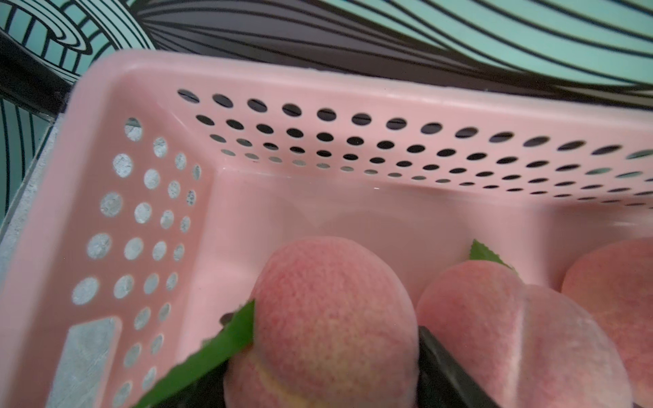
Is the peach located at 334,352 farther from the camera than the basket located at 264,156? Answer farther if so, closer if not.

closer

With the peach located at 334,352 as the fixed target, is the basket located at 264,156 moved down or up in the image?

down

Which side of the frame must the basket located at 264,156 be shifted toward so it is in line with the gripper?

right

